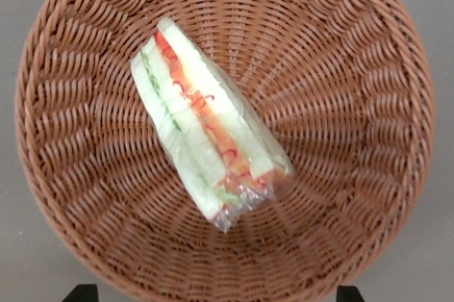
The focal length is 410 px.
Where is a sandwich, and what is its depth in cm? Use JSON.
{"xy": [206, 120], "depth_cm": 23.4}
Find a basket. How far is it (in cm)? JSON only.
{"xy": [373, 209], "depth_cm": 30.5}
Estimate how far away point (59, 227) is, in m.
0.30
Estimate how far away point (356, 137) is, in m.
0.32
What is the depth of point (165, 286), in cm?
32.0
